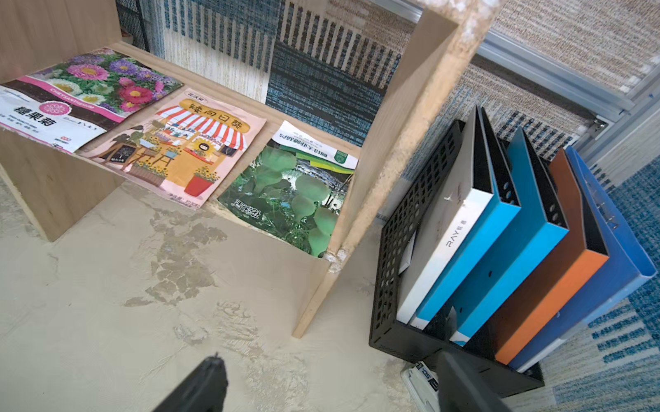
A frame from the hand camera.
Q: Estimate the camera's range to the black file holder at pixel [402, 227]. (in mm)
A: 525 millimeters
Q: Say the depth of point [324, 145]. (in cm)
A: 40.3 centimeters
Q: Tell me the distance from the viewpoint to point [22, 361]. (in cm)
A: 31.5 centimeters
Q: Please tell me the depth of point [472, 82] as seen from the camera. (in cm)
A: 47.6 centimeters
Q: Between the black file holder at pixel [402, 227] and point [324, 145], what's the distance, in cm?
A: 22.5 centimeters
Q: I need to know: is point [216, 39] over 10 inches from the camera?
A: yes
